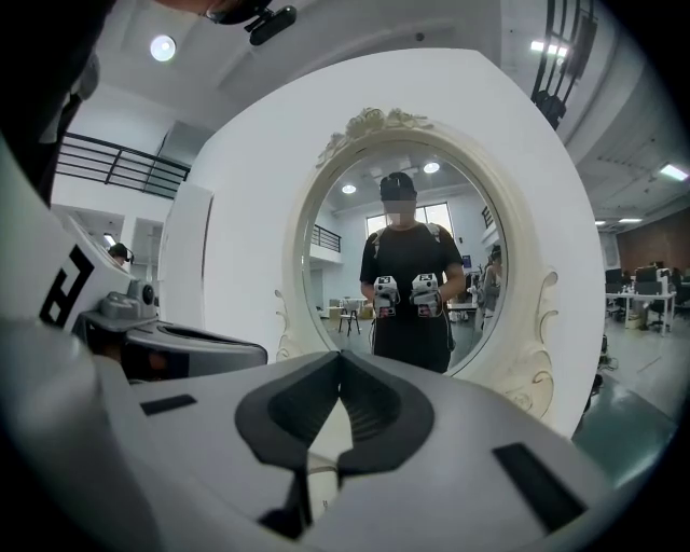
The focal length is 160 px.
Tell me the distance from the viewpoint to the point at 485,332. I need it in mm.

~223 millimetres

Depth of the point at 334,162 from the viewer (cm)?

~37.7 centimetres

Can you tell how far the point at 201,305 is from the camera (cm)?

~86.4 centimetres

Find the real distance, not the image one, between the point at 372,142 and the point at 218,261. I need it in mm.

~876 millimetres

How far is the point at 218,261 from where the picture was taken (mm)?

~733 millimetres

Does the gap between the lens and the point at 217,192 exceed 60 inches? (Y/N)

N

